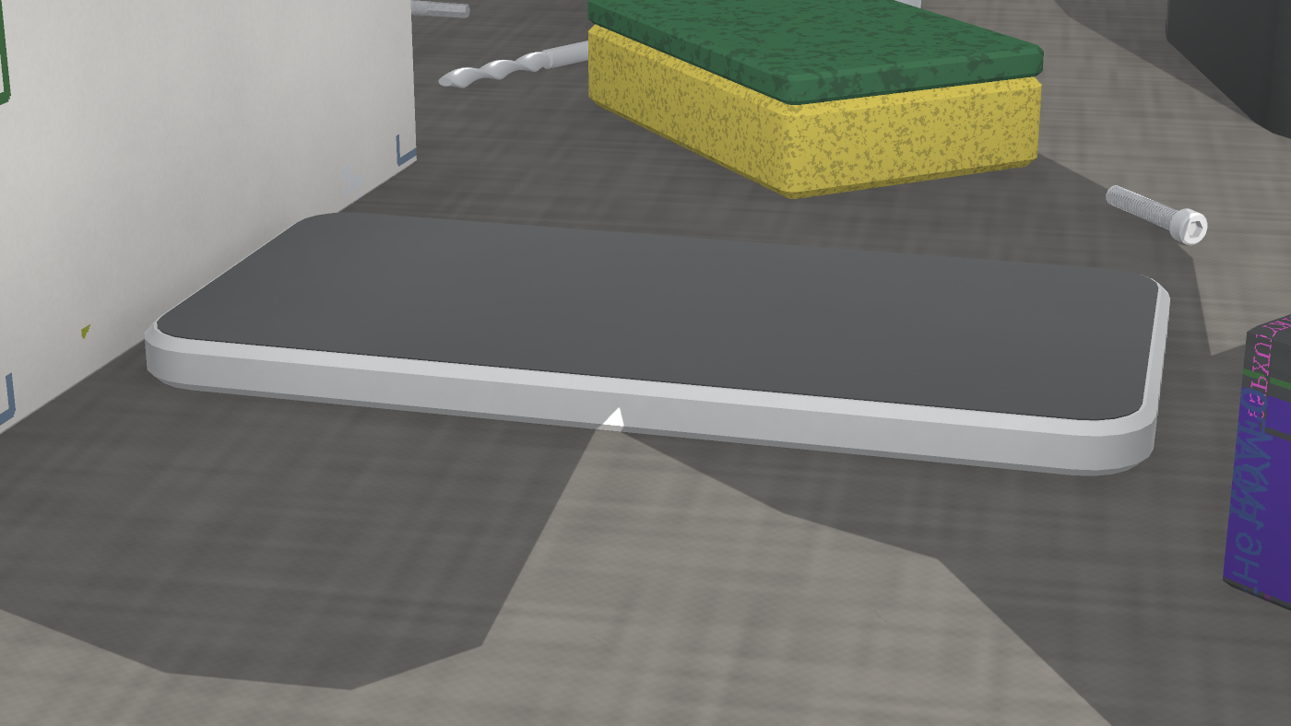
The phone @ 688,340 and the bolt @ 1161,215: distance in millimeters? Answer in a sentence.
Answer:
I'd say 121 mm.
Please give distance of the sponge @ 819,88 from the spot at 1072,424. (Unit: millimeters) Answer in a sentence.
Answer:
I get 142 mm.
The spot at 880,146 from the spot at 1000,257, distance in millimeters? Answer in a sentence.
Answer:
It's about 49 mm.
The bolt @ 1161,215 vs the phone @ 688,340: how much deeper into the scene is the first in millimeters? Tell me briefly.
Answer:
About 78 mm.
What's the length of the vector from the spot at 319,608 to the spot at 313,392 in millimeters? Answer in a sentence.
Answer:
I get 68 mm.
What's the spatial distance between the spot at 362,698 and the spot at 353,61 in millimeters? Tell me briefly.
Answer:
Somewhere around 204 mm.
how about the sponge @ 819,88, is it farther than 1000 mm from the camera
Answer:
no
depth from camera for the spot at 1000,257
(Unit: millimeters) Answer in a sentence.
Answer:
It's about 399 mm away.
